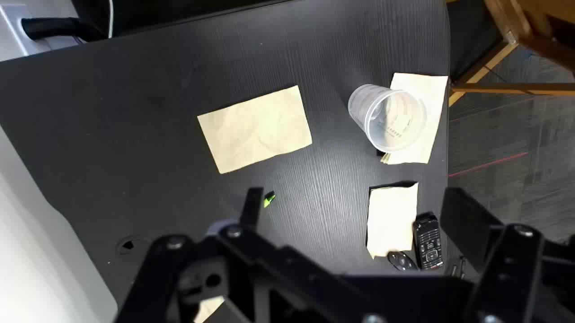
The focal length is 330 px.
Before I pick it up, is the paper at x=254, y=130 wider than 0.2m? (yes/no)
no
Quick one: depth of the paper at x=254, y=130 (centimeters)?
54.2cm
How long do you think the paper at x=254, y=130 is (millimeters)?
166mm
